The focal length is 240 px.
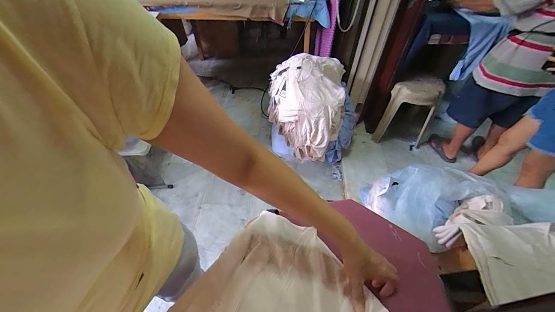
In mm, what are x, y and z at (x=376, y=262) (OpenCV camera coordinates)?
(169, 182, 418)

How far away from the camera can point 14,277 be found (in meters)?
0.175

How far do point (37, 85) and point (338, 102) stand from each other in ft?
4.298

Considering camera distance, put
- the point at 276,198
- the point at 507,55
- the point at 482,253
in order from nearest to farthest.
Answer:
the point at 276,198 < the point at 482,253 < the point at 507,55

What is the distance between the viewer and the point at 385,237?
0.539 meters

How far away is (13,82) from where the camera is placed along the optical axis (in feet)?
0.499

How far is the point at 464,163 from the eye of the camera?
1601 millimetres

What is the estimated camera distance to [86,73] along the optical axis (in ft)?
0.584

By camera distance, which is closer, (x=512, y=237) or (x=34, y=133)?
(x=34, y=133)

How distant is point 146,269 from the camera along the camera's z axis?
1.334ft

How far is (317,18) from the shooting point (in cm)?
154.1

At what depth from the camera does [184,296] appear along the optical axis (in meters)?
0.462

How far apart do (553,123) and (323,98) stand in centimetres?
93.5

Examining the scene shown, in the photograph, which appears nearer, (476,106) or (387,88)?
(476,106)

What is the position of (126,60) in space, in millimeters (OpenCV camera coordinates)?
(-119, -75, 194)

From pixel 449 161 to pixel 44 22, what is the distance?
1.984 m

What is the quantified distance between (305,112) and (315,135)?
0.466 feet

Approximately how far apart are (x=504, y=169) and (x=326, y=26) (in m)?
1.400

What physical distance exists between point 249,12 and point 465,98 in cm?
137.7

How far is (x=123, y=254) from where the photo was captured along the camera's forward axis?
336 mm

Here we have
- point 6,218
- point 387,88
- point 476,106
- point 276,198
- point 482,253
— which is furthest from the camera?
point 387,88

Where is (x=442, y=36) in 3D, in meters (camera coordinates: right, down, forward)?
(0.854, -0.621, 1.271)

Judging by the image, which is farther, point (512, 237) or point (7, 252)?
point (512, 237)
